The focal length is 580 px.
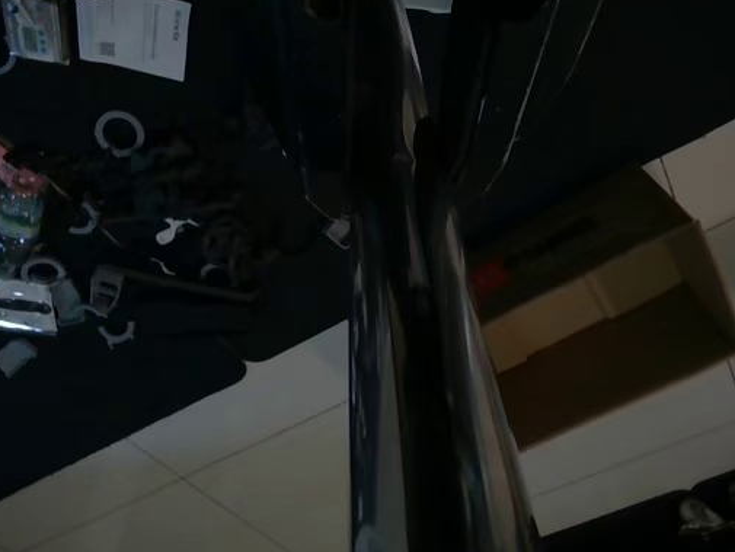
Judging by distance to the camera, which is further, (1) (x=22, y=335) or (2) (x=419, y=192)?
(1) (x=22, y=335)

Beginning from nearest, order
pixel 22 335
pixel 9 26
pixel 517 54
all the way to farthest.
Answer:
pixel 517 54
pixel 9 26
pixel 22 335

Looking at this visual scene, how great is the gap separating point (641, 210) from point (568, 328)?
30.6 cm

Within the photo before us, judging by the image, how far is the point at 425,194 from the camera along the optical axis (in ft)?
0.263

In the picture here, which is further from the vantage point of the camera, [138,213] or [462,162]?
[138,213]

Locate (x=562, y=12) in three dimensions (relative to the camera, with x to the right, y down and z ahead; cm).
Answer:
(2.1, -2.8, 6.4)

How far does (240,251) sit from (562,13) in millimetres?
811

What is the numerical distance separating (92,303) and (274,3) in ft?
3.093

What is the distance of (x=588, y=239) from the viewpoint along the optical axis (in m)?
0.811

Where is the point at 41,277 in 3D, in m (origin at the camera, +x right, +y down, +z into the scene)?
(-0.493, 0.001, 0.876)

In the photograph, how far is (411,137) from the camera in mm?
87

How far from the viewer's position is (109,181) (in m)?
0.792

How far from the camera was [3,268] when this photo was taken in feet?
2.794

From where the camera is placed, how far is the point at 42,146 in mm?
767

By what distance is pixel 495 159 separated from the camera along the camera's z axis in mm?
84

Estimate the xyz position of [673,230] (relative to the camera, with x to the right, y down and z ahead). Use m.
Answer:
(0.375, -0.056, 0.746)

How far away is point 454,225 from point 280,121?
0.028 metres

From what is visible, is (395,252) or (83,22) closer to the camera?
(395,252)

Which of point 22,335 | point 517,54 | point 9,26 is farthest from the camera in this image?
point 22,335

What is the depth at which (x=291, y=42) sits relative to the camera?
6.5cm

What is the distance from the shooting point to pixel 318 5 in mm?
62

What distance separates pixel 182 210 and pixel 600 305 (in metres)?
0.696
